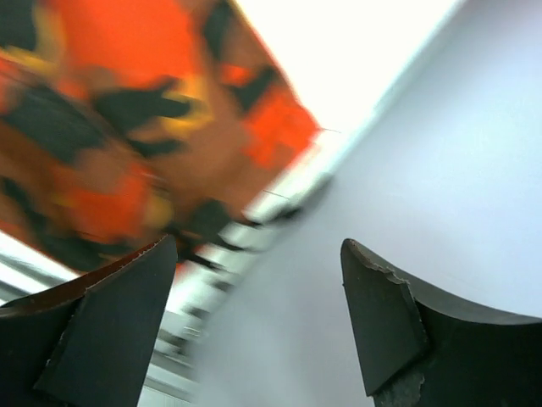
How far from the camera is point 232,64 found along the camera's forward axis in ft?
0.667

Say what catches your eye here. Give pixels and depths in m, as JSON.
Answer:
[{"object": "trousers", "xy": [110, 127], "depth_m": 0.180}]

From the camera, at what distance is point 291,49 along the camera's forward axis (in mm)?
222

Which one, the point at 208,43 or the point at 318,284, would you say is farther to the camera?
the point at 318,284

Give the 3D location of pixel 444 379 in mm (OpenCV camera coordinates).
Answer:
(35, 35, 66)

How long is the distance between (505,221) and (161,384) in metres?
0.267

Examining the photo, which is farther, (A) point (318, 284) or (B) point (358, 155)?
(B) point (358, 155)

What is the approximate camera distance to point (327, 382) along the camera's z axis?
0.648 feet

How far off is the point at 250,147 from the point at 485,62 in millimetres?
197

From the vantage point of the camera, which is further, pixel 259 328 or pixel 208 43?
pixel 259 328

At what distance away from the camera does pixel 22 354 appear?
2.27 inches

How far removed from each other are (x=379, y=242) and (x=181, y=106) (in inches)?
6.10

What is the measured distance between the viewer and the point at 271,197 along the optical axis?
0.251m

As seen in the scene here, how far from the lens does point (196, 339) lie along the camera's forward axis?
290 millimetres

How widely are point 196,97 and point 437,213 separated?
6.53 inches

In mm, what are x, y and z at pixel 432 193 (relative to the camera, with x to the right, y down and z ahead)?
(107, -10, 220)

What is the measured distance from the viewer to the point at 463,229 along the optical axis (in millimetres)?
193

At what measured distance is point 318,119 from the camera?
24.6cm
